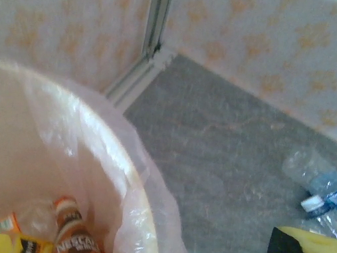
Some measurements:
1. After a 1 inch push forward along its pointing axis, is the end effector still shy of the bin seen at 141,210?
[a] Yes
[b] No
[a]
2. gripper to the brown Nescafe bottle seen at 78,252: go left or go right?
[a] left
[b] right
[a]
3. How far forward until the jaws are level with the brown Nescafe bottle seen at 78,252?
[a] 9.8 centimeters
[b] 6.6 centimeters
[a]
